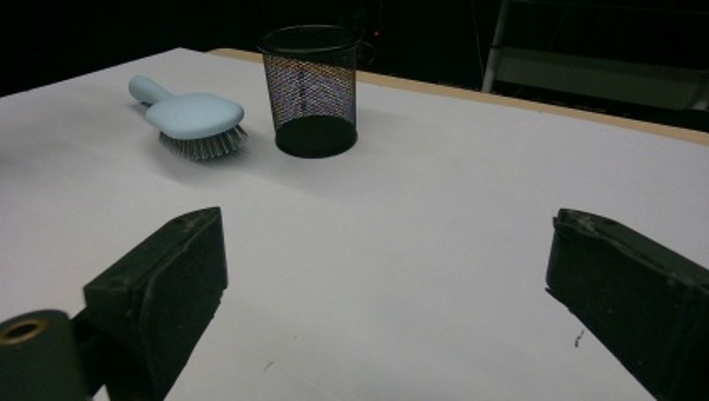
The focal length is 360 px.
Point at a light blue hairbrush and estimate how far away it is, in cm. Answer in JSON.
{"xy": [198, 119], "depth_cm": 31.0}
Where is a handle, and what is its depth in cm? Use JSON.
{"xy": [146, 91], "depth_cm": 41.6}
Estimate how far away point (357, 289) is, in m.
0.220
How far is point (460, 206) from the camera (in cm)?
28.2
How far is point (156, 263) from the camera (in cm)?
6.3
